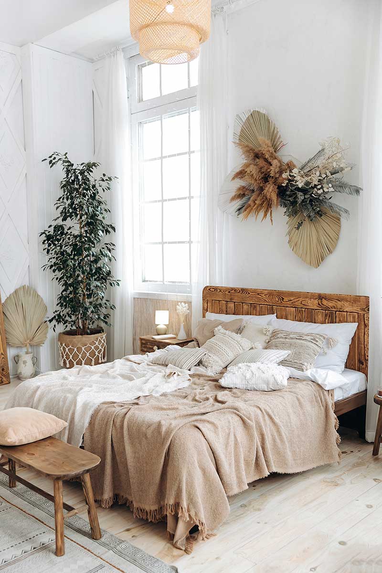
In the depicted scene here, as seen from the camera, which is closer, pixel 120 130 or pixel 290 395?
pixel 290 395

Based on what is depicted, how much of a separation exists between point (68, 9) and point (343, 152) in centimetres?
288

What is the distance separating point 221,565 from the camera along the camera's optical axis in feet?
7.32

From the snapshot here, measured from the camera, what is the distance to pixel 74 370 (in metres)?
3.66

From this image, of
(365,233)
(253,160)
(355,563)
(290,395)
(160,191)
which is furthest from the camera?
(160,191)

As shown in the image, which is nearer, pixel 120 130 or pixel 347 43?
pixel 347 43

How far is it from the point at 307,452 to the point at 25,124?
4.40m

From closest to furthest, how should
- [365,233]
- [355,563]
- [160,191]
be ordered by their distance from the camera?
[355,563], [365,233], [160,191]

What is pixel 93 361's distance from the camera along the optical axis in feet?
17.4

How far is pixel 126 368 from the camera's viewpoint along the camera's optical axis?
373 cm

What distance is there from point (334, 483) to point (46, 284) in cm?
372

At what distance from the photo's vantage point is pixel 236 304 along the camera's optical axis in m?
4.46

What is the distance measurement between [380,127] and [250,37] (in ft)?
5.22

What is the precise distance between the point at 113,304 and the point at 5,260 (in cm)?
122

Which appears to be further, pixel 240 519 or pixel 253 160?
pixel 253 160

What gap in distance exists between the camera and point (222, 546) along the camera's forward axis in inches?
93.7

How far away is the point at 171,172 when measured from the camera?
5242mm

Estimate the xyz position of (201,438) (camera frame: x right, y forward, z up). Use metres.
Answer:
(0.05, 2.48, -0.72)

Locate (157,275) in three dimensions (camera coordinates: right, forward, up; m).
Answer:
(-0.34, 5.43, 0.12)

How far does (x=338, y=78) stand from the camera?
12.8 ft

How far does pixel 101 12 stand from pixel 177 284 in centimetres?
259

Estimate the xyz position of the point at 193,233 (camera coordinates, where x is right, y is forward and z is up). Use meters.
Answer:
(0.03, 5.03, 0.51)

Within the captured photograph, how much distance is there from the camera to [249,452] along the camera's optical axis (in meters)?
2.71
